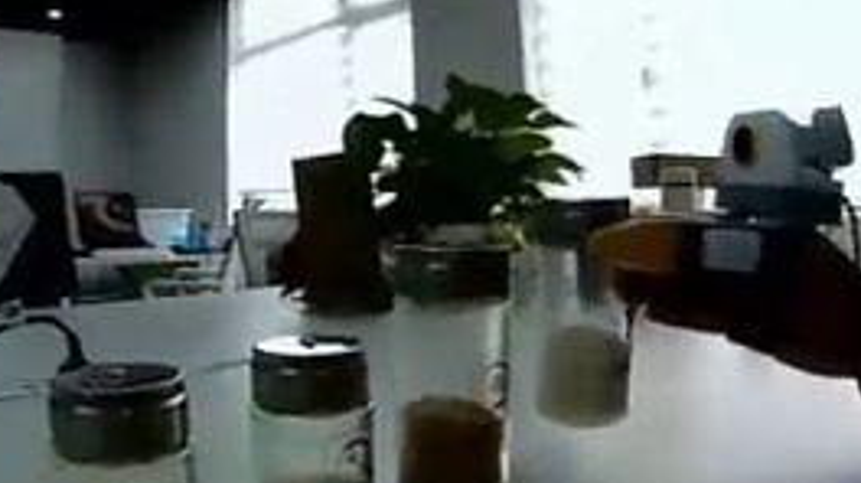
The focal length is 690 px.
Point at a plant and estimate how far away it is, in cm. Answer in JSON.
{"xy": [471, 161], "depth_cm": 101.4}
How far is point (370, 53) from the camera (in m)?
3.509
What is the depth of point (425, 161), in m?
1.044
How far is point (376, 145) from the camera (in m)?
1.100
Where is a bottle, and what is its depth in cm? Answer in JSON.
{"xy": [311, 409], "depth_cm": 23.1}
